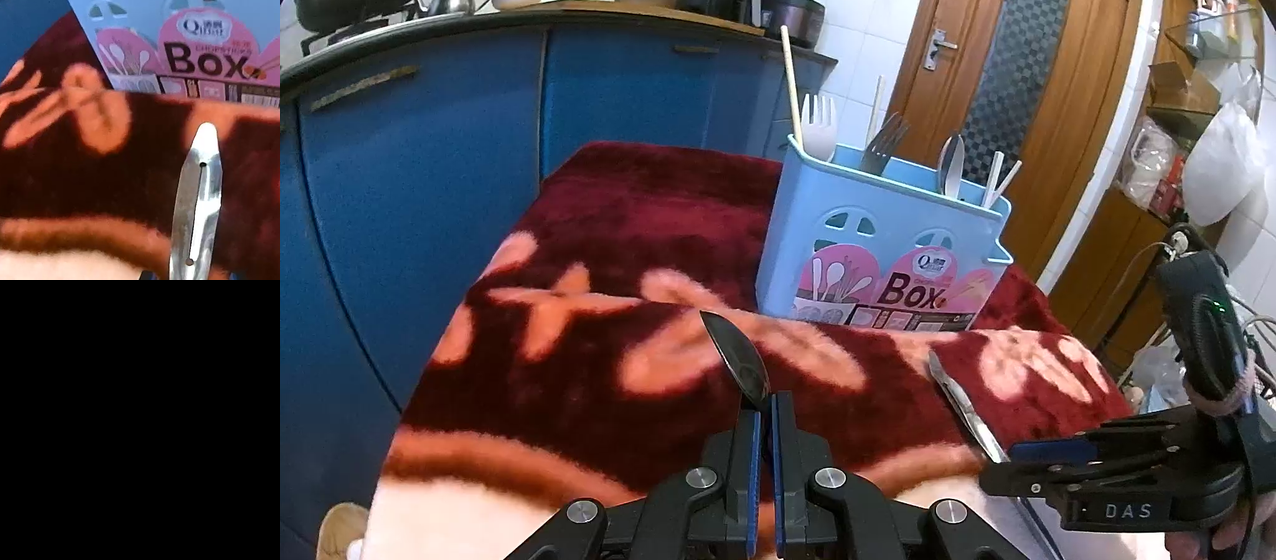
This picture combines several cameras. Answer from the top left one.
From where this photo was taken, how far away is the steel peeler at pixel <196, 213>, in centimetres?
12.6 cm
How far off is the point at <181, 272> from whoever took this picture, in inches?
4.3 in
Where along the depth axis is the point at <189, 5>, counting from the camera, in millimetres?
133 mm
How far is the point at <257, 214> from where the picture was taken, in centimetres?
12.0 cm
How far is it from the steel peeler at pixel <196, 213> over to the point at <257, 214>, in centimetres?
3.1 cm
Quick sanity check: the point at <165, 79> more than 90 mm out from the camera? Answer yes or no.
Yes
